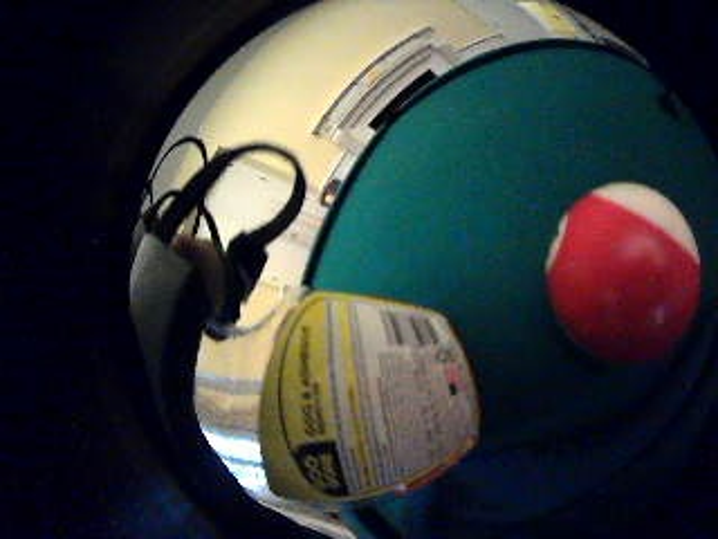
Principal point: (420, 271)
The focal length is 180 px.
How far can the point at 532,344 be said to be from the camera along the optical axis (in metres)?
0.082

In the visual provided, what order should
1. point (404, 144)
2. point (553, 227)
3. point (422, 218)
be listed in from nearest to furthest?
point (553, 227) → point (422, 218) → point (404, 144)

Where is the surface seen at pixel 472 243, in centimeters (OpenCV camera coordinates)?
(4.0, -2.2, 14.0)

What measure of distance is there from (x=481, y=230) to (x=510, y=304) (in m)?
0.064

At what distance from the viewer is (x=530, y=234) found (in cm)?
10.6

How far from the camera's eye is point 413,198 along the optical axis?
0.777 ft

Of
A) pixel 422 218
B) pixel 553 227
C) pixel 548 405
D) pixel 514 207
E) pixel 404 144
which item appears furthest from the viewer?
pixel 404 144

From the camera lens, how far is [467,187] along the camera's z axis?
0.167 m

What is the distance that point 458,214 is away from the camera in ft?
0.533

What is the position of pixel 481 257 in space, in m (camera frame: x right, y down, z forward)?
(0.044, -0.011, 0.130)

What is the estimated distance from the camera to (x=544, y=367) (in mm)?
73

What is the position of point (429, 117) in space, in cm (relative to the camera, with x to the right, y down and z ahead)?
(2.2, -39.1, 35.8)

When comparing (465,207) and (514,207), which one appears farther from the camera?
(465,207)

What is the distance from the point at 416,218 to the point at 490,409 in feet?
0.655

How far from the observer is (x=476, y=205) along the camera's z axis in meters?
0.150

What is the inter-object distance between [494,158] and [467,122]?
0.460ft

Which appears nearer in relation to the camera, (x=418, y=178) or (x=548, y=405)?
(x=548, y=405)

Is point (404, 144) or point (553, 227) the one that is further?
point (404, 144)

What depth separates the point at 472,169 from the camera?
0.569ft

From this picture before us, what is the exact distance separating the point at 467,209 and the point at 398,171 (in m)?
0.244

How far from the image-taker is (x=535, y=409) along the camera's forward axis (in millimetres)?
65

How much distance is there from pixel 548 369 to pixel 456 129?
1.075 ft

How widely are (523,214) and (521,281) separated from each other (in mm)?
50
